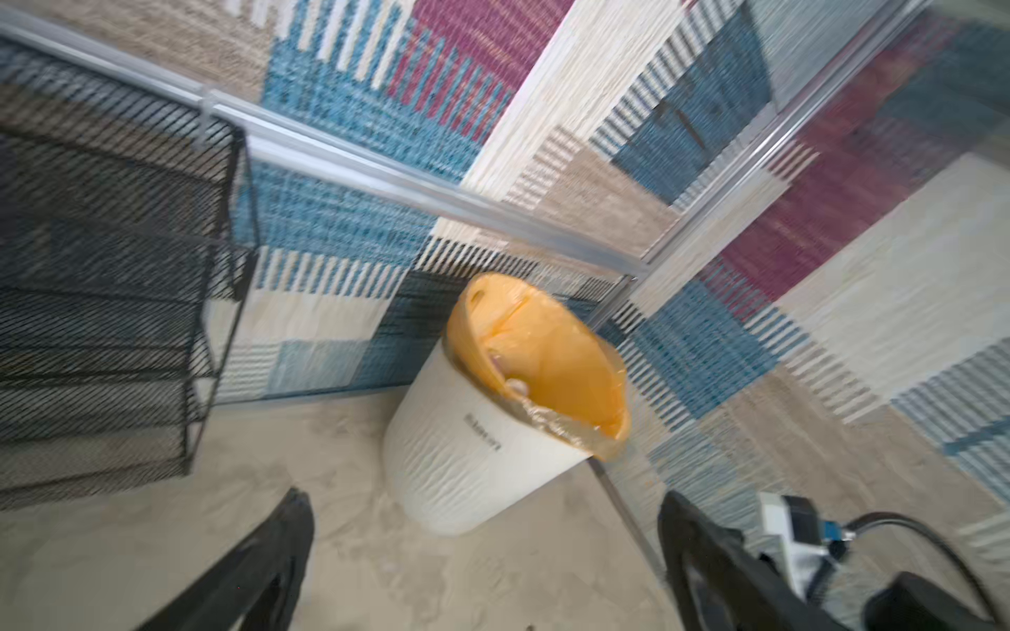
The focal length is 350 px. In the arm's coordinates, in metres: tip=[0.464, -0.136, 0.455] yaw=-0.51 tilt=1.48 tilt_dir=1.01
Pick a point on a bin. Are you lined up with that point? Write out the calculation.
Bin: pixel (481, 464)
Spot straight below the gripper: below the image
Error right in the image ≈ 0.139 m
Error up in the image ≈ 0.205 m
Image right, in the arm's axes = (cos(yaw), sin(yaw)) = (cos(-0.51), sin(-0.51)) = (0.873, -0.488)
Image up, in the arm's axes = (-sin(yaw), cos(yaw)) = (0.488, 0.873)
Move = error right · image right + error up · image up = 0.139 · (0.873, -0.488) + 0.205 · (0.488, 0.873) = (0.221, 0.111) m
New position = tip + move = (0.464, -0.136) + (0.221, 0.111) = (0.685, -0.025) m
Length of the move = √(0.221² + 0.111²) = 0.247 m
Lined up (within 0.02 m)? 0.247 ≥ 0.02, so no
